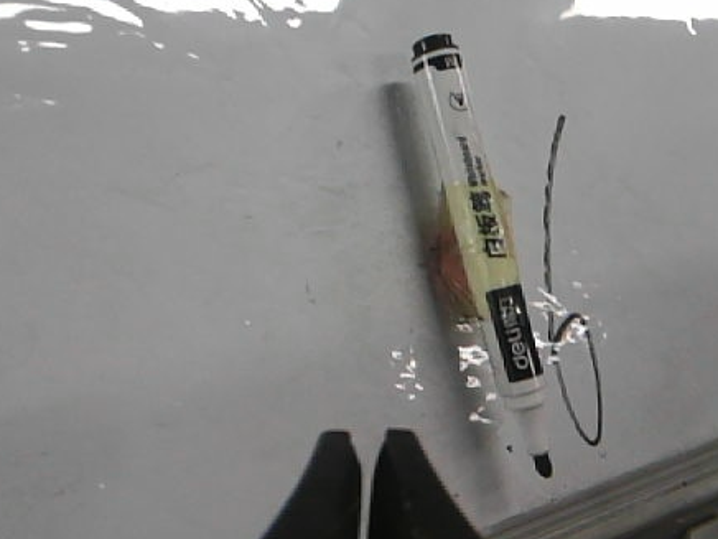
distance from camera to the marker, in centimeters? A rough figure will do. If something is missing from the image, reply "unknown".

23 centimeters

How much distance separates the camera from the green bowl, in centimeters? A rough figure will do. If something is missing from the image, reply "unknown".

unknown

